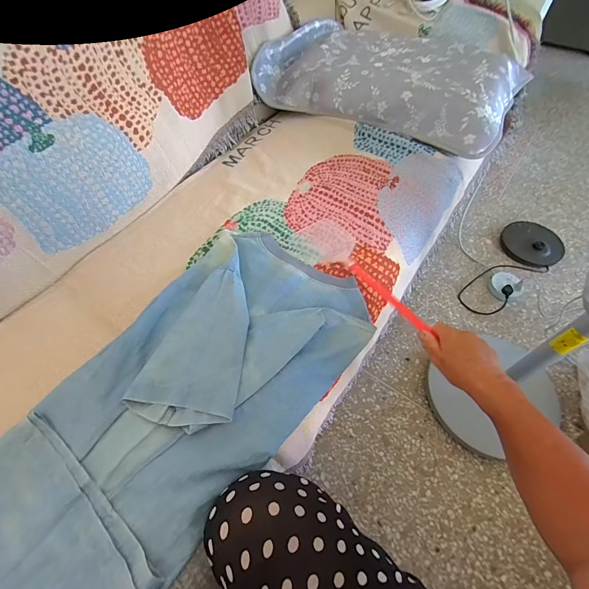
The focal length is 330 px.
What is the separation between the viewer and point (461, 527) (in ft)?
2.409

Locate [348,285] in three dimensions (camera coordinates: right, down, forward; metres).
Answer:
(0.097, -0.016, 0.585)

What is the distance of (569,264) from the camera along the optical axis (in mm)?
1114

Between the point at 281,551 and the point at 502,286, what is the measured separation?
3.368ft

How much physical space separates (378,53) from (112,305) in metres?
0.929

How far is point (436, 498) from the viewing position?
76.8cm

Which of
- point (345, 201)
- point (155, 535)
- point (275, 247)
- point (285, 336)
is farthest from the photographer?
point (345, 201)

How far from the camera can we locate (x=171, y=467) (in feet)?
1.407

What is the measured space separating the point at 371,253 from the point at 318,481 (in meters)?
0.563

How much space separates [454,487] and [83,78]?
1.206 m

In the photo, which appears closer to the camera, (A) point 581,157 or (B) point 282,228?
(B) point 282,228

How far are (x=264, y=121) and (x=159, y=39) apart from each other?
1.089 ft

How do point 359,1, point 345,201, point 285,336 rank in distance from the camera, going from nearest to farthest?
point 285,336 < point 345,201 < point 359,1

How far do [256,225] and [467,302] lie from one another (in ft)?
2.503

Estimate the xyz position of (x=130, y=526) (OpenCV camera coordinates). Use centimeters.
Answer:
(-19.7, 27.9, 39.6)

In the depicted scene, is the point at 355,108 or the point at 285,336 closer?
the point at 285,336

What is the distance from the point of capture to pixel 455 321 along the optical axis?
1022mm

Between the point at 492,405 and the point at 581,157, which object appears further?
the point at 581,157

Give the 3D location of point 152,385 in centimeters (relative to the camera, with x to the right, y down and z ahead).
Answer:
(-21.4, 13.7, 49.4)

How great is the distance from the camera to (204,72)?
0.806 meters

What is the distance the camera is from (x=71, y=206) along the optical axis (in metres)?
0.674

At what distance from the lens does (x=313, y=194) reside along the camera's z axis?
72.9 centimetres

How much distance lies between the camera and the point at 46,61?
604mm
